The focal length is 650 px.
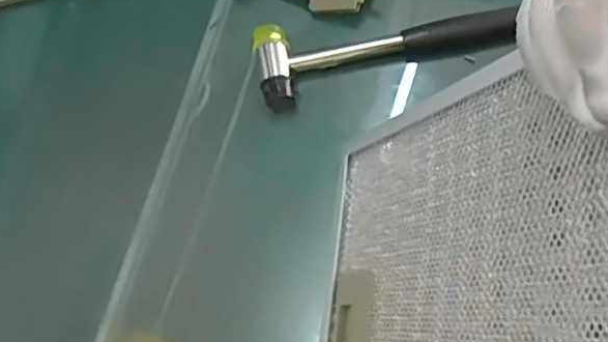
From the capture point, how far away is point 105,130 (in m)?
1.034

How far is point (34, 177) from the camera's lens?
101.7 cm

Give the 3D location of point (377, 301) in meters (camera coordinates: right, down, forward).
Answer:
(0.047, 0.081, 0.398)

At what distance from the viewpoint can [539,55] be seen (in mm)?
256

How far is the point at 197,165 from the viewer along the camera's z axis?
44.00 inches

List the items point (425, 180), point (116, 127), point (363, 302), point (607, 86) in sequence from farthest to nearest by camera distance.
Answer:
point (116, 127) → point (363, 302) → point (425, 180) → point (607, 86)

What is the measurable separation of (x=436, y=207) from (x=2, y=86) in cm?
45.3

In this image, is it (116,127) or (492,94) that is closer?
(492,94)

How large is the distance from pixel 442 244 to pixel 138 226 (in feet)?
2.626

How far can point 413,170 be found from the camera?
38.9 centimetres

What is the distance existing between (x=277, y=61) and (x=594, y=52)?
0.990 feet

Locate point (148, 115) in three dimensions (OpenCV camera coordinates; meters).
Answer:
(-0.227, -0.082, 1.040)

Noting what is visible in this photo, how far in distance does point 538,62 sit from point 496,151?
0.071 m

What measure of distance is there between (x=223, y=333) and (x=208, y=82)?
41.4 centimetres

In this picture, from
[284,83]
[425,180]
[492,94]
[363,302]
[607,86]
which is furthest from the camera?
[284,83]

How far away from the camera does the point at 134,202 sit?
1077mm

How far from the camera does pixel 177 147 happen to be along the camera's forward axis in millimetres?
1086

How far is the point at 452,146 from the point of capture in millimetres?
355

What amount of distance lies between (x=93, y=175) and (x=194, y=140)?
0.162 metres

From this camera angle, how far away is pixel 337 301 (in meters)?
0.443

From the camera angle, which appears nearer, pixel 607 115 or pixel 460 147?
pixel 607 115

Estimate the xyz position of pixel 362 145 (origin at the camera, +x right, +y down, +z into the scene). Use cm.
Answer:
(4.3, -1.8, 46.0)

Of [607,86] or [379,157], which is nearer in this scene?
[607,86]
